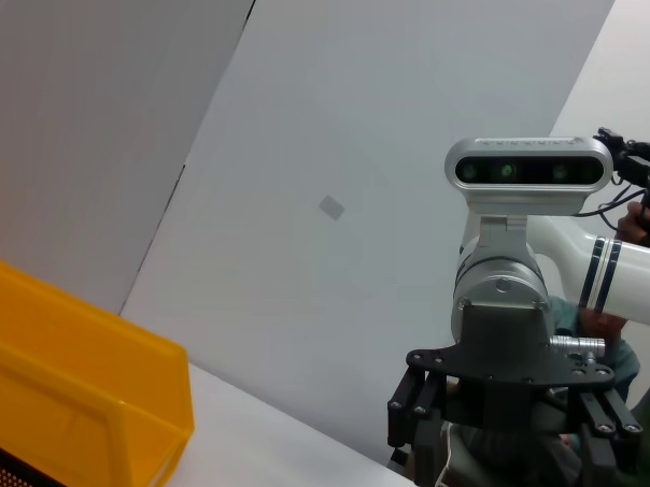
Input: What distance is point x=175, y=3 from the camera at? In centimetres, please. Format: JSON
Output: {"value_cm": 64.3}
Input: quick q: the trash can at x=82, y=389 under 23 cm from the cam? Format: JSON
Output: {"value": false}
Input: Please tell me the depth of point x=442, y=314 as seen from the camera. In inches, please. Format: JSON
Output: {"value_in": 32.1}
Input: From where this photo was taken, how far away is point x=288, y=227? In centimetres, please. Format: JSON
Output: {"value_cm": 83.4}
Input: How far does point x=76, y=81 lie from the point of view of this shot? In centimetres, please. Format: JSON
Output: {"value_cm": 55.3}
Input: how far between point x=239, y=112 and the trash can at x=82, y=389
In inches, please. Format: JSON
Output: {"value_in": 19.8}
